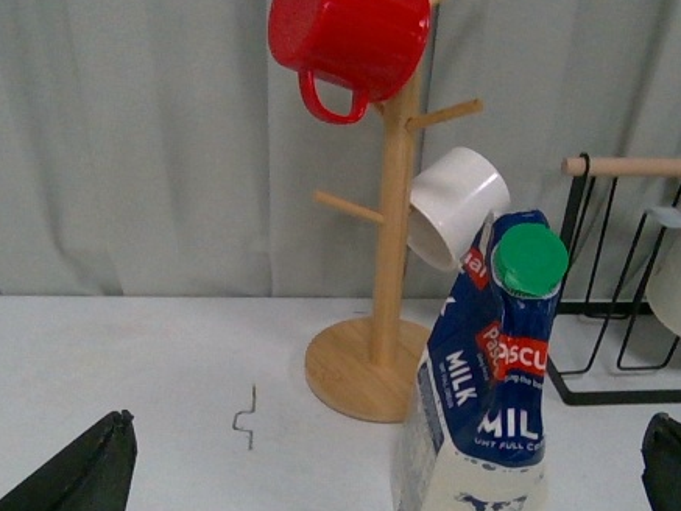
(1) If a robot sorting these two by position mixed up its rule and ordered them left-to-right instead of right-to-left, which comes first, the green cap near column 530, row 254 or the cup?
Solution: The cup
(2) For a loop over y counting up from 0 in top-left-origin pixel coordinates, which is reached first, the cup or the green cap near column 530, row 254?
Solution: The cup
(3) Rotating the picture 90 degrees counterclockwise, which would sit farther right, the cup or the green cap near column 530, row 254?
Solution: The green cap
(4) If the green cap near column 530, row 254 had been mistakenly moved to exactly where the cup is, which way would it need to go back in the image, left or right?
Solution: Right
